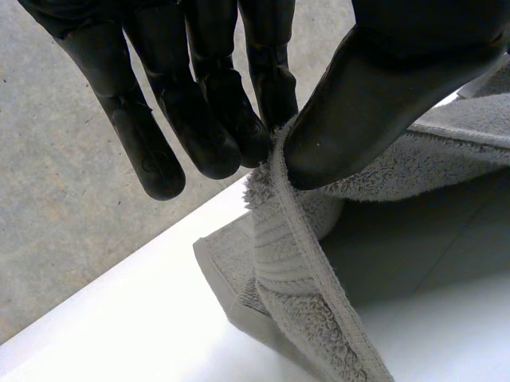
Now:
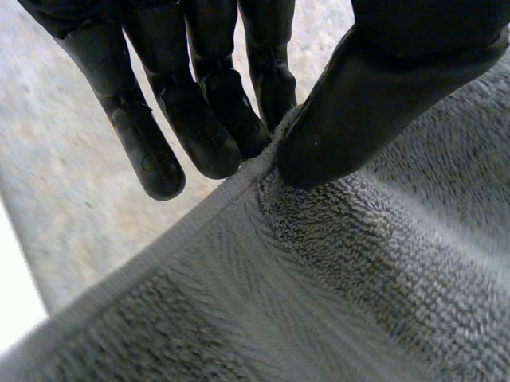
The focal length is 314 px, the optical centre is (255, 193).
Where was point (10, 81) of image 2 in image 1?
out of view
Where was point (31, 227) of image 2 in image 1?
out of view
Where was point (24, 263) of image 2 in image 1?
out of view
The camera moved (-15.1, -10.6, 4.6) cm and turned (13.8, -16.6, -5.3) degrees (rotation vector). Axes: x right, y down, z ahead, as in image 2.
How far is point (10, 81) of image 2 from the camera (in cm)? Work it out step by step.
Same point in image 1: out of view, so can't triangulate
Estimated depth ≈ 55.6 cm
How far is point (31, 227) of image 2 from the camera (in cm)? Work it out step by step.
Same point in image 1: out of view, so can't triangulate
Estimated depth ≈ 53.5 cm
